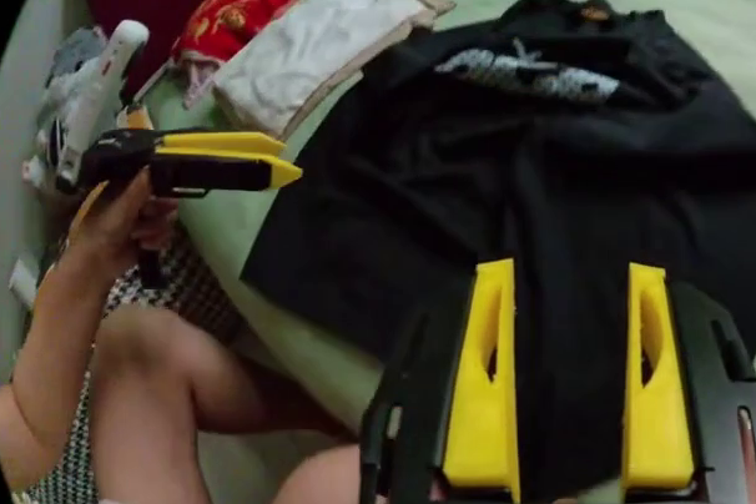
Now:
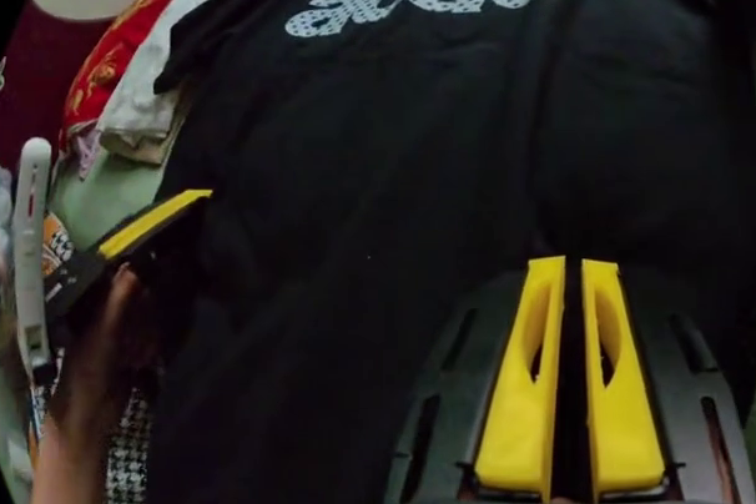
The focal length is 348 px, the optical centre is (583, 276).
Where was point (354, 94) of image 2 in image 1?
[447, 223]
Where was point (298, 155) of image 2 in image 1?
[389, 258]
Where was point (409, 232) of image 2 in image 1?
hidden
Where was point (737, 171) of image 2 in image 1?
hidden
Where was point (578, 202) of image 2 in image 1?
[578, 413]
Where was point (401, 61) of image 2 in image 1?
[492, 209]
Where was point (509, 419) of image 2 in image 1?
moved
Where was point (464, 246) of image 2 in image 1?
hidden
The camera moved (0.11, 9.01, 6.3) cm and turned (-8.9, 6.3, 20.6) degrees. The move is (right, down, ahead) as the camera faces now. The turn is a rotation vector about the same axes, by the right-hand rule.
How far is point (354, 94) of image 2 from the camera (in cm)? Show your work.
In image 1: (447, 223)
Lens distortion: too large to triangulate
Depth by eye ≈ 19.4 cm
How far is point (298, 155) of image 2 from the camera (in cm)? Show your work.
In image 1: (389, 258)
Lens distortion: too large to triangulate
Depth by eye ≈ 18.0 cm
